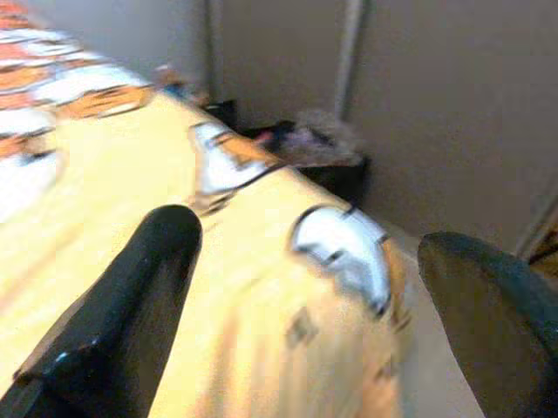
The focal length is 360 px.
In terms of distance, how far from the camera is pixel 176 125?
465 mm

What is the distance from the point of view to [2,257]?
0.845ft

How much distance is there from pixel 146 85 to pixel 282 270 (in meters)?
0.440

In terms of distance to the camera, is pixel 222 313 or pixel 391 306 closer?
pixel 222 313

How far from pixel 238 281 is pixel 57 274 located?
129 mm

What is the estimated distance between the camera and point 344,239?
1.128ft

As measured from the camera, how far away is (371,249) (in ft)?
1.157

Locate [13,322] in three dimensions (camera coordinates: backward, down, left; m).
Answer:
(-0.221, 0.071, 0.168)

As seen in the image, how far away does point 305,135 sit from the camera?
112.9 centimetres

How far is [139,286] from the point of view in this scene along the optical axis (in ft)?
0.218

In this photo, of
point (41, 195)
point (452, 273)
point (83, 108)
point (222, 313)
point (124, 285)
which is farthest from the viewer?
point (83, 108)

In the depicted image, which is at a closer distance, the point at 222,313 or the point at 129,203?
the point at 222,313

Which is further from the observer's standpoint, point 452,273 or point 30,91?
point 30,91

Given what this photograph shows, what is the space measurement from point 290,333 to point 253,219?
11.1 cm

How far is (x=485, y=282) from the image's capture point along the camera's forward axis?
0.074m

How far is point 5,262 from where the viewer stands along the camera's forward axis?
25.4 centimetres

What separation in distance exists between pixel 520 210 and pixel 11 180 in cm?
101.9

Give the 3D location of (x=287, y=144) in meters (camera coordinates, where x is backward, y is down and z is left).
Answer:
(-1.078, -0.193, -0.013)

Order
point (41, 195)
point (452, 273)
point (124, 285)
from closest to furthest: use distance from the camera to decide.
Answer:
point (124, 285) → point (452, 273) → point (41, 195)

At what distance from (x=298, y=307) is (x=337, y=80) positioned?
0.928 metres

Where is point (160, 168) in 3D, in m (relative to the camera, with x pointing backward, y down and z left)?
(-0.378, -0.043, 0.130)

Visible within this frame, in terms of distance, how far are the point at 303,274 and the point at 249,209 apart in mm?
85

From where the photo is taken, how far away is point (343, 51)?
1.012 metres
